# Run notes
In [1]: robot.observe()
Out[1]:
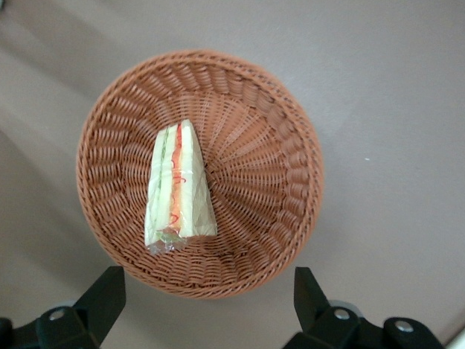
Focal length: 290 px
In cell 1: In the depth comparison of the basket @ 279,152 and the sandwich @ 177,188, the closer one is the sandwich.
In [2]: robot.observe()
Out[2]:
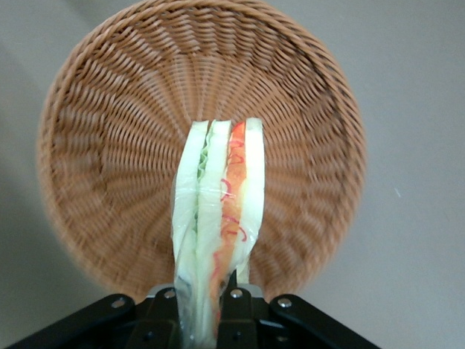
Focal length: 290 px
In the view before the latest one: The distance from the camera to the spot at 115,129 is 36.2 cm.
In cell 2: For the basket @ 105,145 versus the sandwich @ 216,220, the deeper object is the basket.
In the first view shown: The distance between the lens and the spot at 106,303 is 12.6 cm.
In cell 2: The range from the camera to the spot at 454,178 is 30.7 cm.
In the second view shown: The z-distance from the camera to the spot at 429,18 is 29.4 cm.
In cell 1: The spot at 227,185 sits 37.1 cm from the camera.
